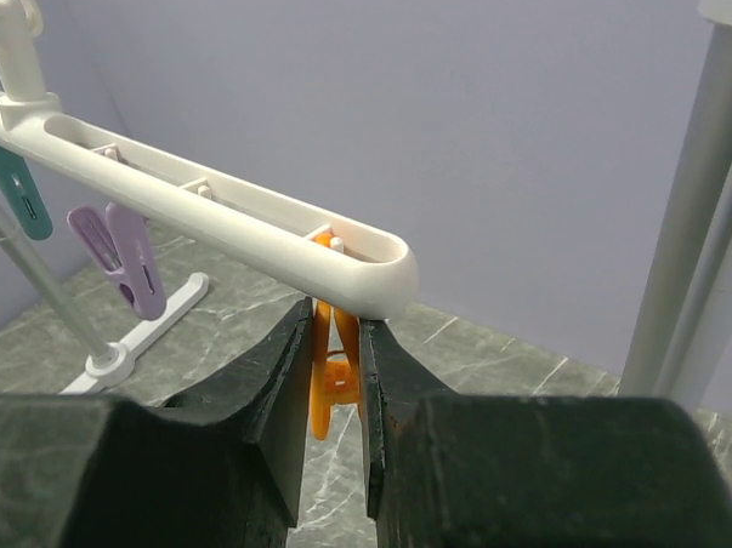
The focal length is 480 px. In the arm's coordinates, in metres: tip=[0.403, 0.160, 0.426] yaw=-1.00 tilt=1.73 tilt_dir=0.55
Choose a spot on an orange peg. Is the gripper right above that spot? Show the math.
Orange peg: at (334, 372)
Where the gripper would land: (335, 313)
Gap right in the picture ≈ -0.001 m
Gap up in the picture ≈ -0.015 m
Picture right, in the arm's axes = (cos(yaw), sin(yaw)) = (cos(-1.00), sin(-1.00)) = (0.540, -0.841)
Picture up, in the arm's axes = (-sin(yaw), cos(yaw)) = (0.841, 0.540)
Move = gap right × picture right + gap up × picture up = -0.001 × (0.540, -0.841) + (-0.015) × (0.841, 0.540) = (-0.013, -0.007) m
Goal = tip + move = (0.403, 0.160) + (-0.013, -0.007) = (0.390, 0.153) m
Length of the move = √((-0.013)² + (-0.007)²) = 0.015 m
Lined up (within 0.02 m)? 0.015 < 0.02, so yes
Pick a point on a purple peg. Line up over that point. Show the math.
Purple peg: at (126, 251)
Where the gripper would land: (335, 313)
Gap right in the picture ≈ -0.091 m
Gap up in the picture ≈ 0.050 m
Picture right, in the arm's axes = (cos(yaw), sin(yaw)) = (cos(-1.00), sin(-1.00)) = (0.540, -0.841)
Picture up, in the arm's axes = (-sin(yaw), cos(yaw)) = (0.841, 0.540)
Move = gap right × picture right + gap up × picture up = -0.091 × (0.540, -0.841) + 0.050 × (0.841, 0.540) = (-0.007, 0.104) m
Goal = tip + move = (0.403, 0.160) + (-0.007, 0.104) = (0.396, 0.264) m
Length of the move = √((-0.007)² + 0.104²) = 0.104 m
Lined up before the move (within 0.02 m)? 0.104 ≥ 0.02, so no
